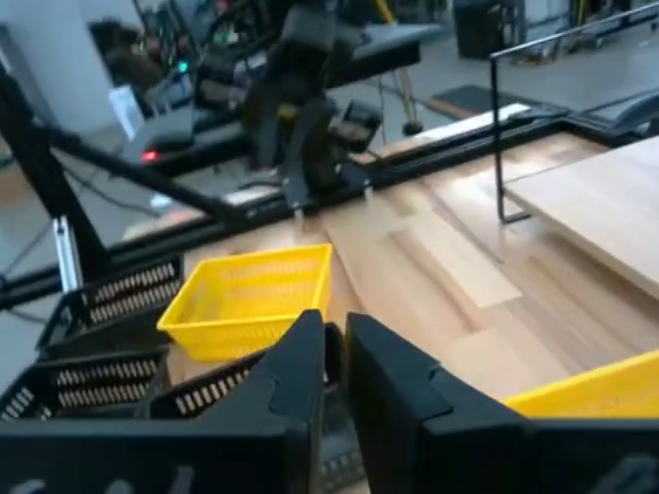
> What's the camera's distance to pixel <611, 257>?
14.0 inches.
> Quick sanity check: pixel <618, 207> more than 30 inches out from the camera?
No.
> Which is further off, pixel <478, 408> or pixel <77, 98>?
Pixel <77, 98>.
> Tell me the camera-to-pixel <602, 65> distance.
120.7 inches.
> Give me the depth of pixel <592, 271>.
16.3 inches.
